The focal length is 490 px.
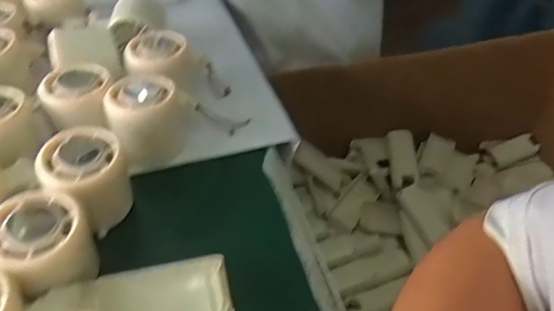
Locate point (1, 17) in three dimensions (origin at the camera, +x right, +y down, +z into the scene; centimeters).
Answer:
(-26.6, -13.3, 47.3)

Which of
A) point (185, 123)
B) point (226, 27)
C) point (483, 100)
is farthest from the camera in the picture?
point (483, 100)

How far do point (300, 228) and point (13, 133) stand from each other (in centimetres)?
22.2

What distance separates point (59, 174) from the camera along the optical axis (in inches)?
12.46

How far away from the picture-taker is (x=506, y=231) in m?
0.282

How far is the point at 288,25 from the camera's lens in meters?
0.708

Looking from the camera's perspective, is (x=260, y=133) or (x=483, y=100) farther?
(x=483, y=100)

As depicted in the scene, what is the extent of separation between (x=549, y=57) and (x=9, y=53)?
2.417 feet

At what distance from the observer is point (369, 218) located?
0.700m

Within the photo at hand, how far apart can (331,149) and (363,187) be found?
19.8 centimetres

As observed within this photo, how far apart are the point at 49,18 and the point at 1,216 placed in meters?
0.301

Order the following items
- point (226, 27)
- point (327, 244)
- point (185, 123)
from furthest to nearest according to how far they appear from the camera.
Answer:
point (327, 244) → point (226, 27) → point (185, 123)

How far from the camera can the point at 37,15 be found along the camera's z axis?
0.510 m

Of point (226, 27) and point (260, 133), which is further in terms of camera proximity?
point (226, 27)

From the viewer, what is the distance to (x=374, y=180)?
28.80 inches

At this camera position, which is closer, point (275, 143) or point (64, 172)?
point (64, 172)

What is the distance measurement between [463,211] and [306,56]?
321mm

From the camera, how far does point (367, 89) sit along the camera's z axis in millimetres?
787

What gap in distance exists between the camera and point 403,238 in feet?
2.345

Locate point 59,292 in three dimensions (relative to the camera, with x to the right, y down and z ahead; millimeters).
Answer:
(-124, 78, 279)

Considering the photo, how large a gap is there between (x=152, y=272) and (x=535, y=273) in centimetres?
21.6

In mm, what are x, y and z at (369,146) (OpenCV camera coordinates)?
(147, -14, 777)

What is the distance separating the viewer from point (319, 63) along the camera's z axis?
28.98 inches
